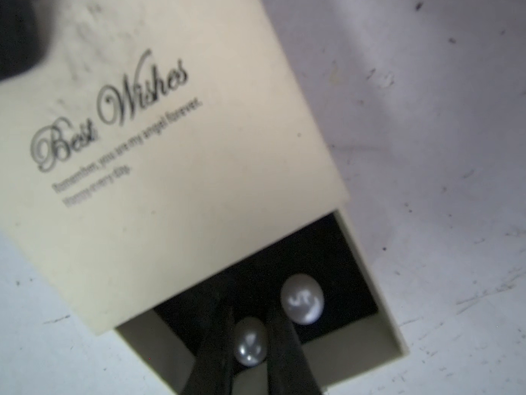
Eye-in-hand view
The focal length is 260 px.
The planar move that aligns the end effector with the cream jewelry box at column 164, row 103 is 1.9 cm left and 7.5 cm up.
